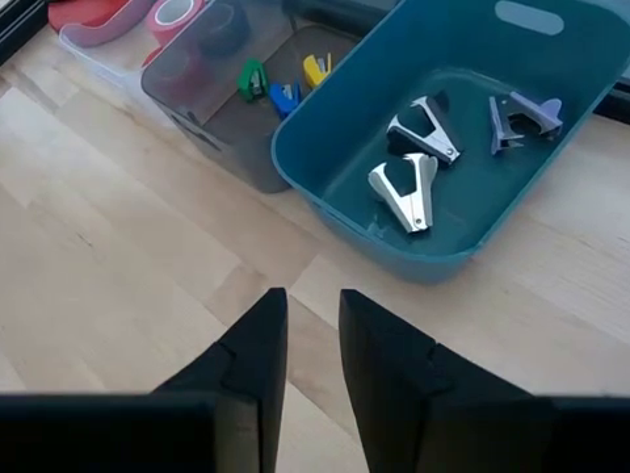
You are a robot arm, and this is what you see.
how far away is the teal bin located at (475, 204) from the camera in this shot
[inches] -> The z-distance from the camera to the teal bin located at (475, 204) is 12.3 in.
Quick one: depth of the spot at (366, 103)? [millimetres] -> Relative to the camera, the spot at (366, 103) sits at a depth of 331 mm.
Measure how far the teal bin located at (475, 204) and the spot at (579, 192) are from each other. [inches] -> The Euclidean distance from the teal bin located at (475, 204) to the spot at (579, 192) measures 2.7 in.
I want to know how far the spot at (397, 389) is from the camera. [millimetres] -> Seen from the camera, the spot at (397, 389) lies at a depth of 71 mm.
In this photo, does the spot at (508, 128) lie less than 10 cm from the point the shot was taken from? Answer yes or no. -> No.
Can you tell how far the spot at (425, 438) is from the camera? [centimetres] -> The depth of the spot at (425, 438) is 6.2 cm.
